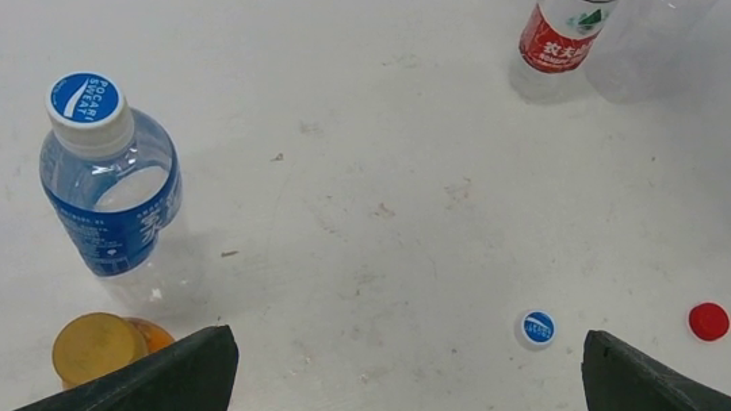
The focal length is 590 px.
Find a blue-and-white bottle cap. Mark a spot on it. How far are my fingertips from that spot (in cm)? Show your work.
Where the fingertips would meet: at (407, 340), depth ≈ 14.9 cm
Blue-and-white bottle cap: at (94, 123), depth ≈ 23.3 cm
Forward = object depth - fingertip depth = 23.3 - 14.9 = 8.4 cm
Right of the fingertips ≈ -12.9 cm
Down from the fingertips ≈ -7.7 cm
Straight-line distance = √(forward² + right² + down²) = √(8.4² + (-12.9)² + (-7.7)²) = 17.2 cm
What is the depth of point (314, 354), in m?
0.43
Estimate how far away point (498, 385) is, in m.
0.45
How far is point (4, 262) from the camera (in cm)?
40.5
